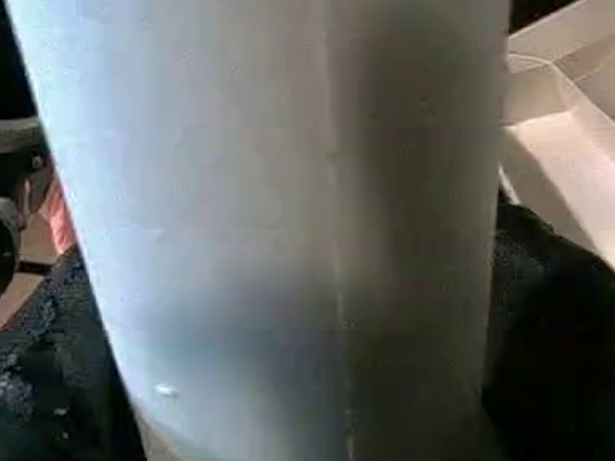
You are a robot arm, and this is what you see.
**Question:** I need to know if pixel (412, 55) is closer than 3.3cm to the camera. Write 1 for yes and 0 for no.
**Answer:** 0

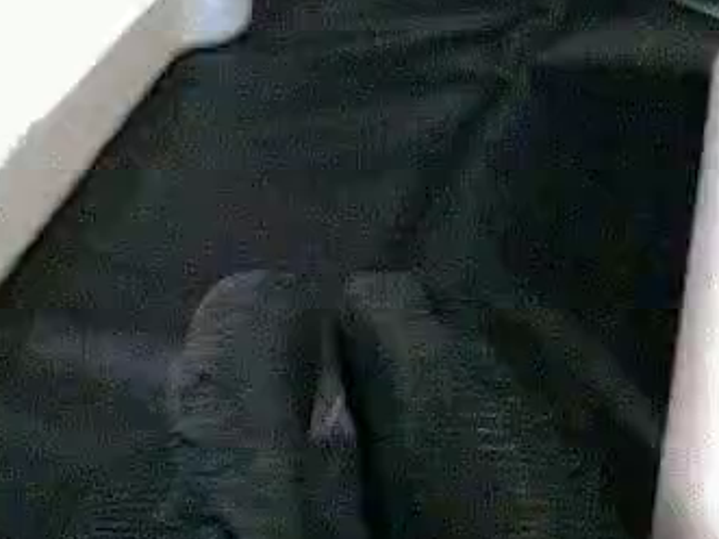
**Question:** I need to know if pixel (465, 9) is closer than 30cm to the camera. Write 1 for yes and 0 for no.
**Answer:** 0

